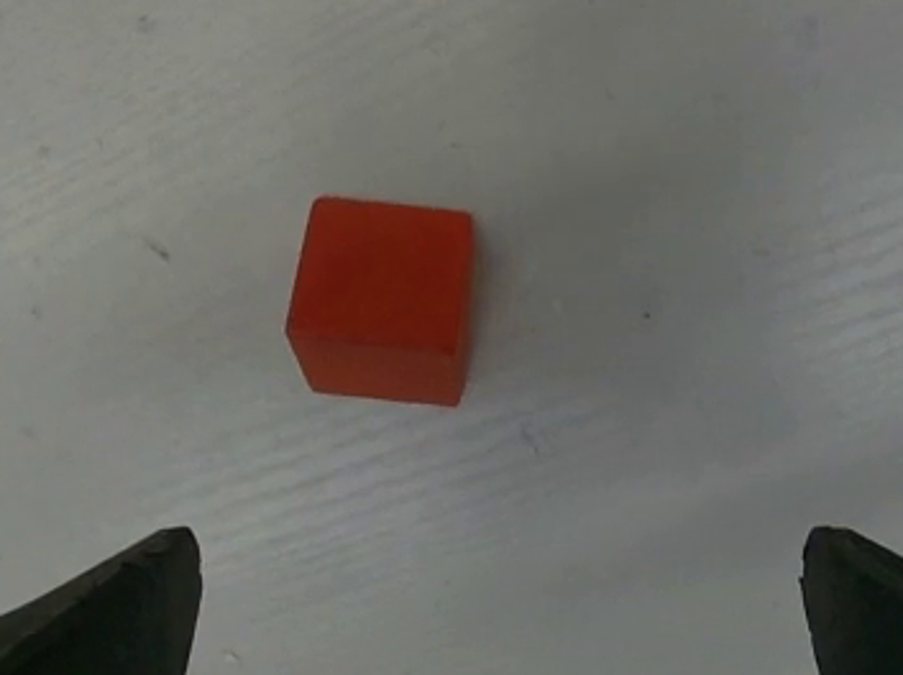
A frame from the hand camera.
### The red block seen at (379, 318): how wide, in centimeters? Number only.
3.1

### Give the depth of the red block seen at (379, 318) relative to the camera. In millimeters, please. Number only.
174

